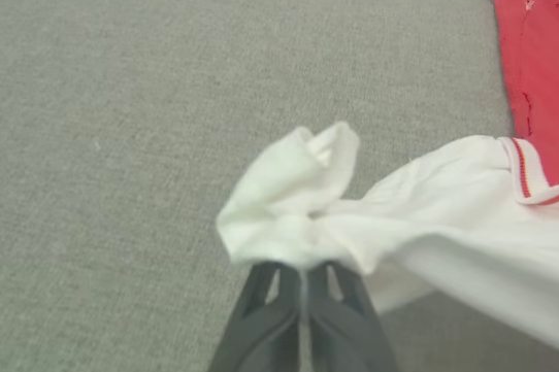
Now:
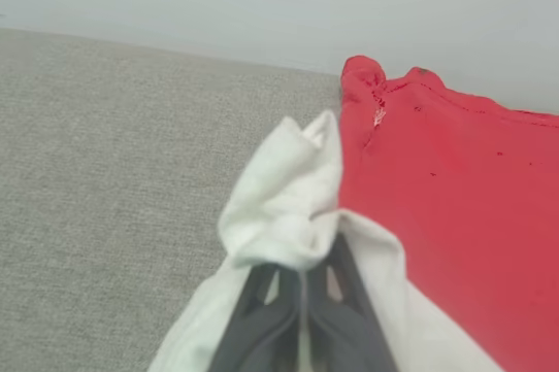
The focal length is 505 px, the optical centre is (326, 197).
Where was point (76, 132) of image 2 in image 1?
[279, 35]
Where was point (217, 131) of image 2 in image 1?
[399, 40]
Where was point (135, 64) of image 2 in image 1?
out of view
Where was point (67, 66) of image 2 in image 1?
out of view
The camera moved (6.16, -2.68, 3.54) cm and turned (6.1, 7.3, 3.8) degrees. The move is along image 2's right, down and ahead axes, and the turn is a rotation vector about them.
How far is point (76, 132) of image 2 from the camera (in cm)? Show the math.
Same point in image 1: (279, 35)
Lens distortion: small
With the camera's turn undone = (279, 35) rotated by (-6.1, -7.3, -3.8) degrees = (206, 95)
Disparity in x = 206 - 76 = 130 px
Pixels from centre = 206 - 326 = -120 px
Depth = (focal length × move right - pixels from centre × move ahead) / disparity = (505 × 6.16 - (-120) × 3.54) / 130 = (3110.8 - (-424.8)) / 130 = 3535.6 / 130 = 27.2 cm
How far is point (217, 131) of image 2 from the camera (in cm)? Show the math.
Same point in image 1: (399, 40)
Lens distortion: small
With the camera's turn undone = (399, 40) rotated by (-6.1, -7.3, -3.8) degrees = (325, 96)
Disparity in x = 325 - 217 = 108 px
Pixels from centre = 325 - 326 = -1 px
Depth = (focal length × move right - pixels from centre × move ahead) / disparity = (505 × 6.16 - (-1) × 3.54) / 108 = (3110.8 - (-3.54)) / 108 = 3114.34 / 108 = 28.8 cm
